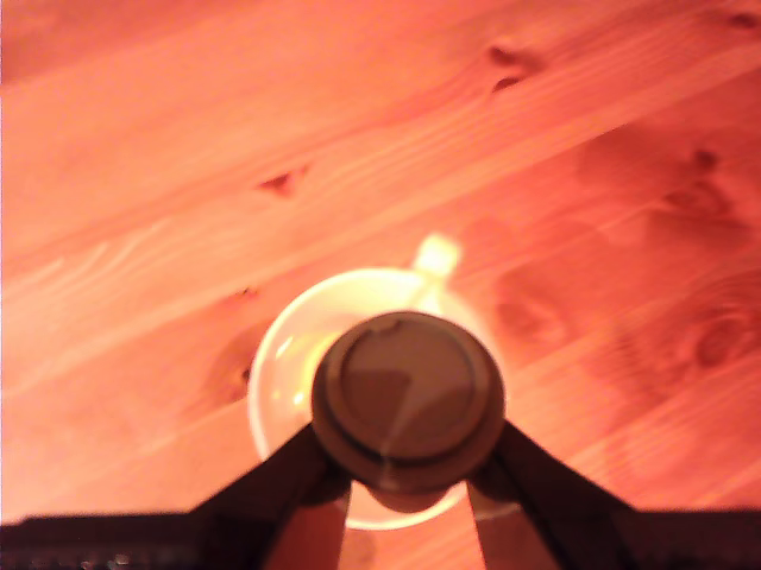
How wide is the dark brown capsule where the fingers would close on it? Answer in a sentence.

The width across the dark brown capsule works out to 3.4 cm.

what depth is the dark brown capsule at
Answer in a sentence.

Relative to the camera, the dark brown capsule sits at a depth of 9.3 cm.

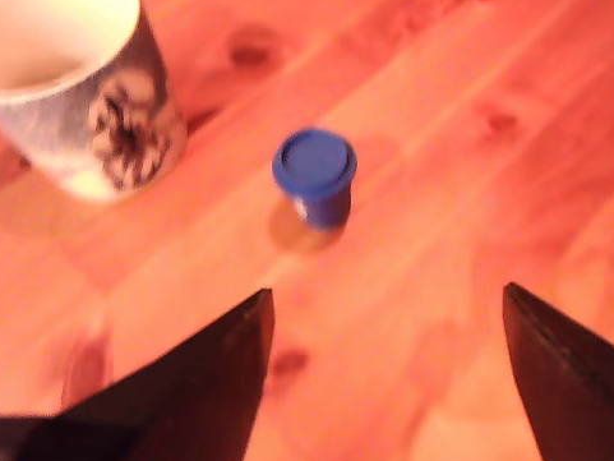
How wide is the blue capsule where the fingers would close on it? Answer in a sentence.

The width across the blue capsule works out to 3.3 cm.

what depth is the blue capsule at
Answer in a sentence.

Relative to the camera, the blue capsule sits at a depth of 23.8 cm.

